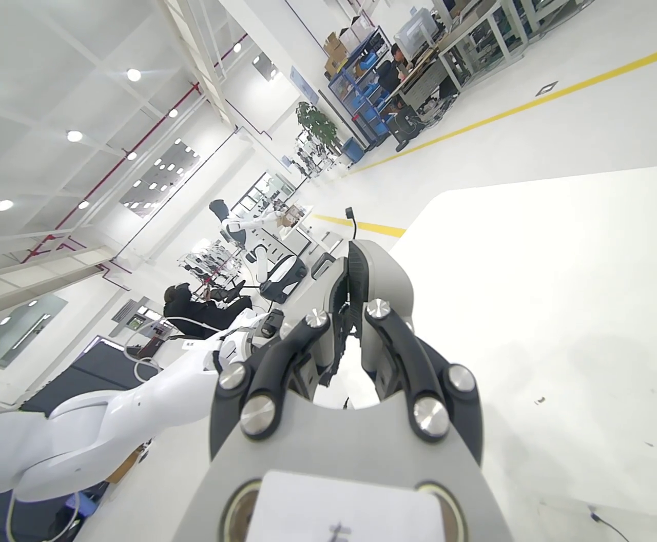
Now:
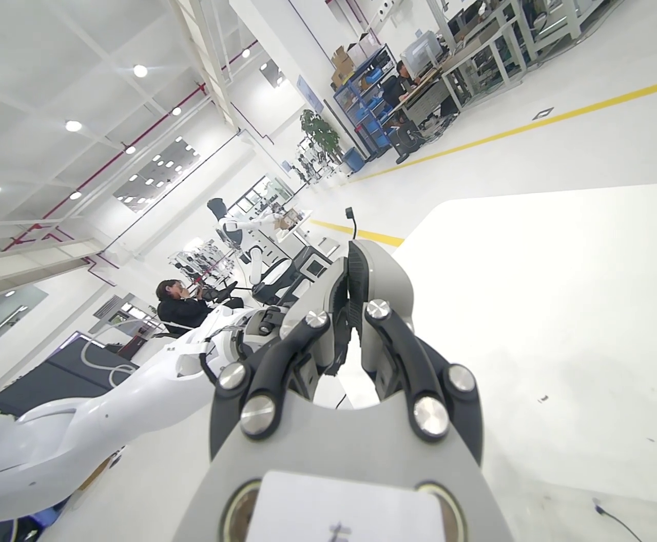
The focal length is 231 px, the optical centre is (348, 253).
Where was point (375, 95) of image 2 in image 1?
[371, 81]
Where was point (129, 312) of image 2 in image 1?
[145, 314]
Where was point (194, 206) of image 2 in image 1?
[198, 207]
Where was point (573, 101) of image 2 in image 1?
[578, 73]
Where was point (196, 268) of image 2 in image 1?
[205, 268]
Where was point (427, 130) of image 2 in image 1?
[426, 114]
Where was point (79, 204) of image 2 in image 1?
[88, 212]
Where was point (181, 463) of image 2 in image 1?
[203, 456]
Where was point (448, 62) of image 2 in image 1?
[445, 41]
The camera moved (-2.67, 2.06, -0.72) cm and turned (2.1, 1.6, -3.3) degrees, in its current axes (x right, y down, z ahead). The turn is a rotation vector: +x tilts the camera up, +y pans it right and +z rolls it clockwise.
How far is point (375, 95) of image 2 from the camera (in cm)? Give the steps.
Match in image 1: (371, 81)
Lens distortion: small
With the camera's turn undone = (371, 81) rotated by (-2.1, -1.6, 3.3) degrees = (373, 96)
Parallax in x = 373 - 375 = -2 px, too small to triangulate
Depth ≈ 417.6 cm
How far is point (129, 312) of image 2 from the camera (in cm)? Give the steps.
Match in image 1: (145, 314)
Lens distortion: small
With the camera's turn undone = (145, 314) rotated by (-2.1, -1.6, 3.3) degrees = (128, 312)
Parallax in x = 128 - 129 = -1 px, too small to triangulate
Depth ≈ 501.2 cm
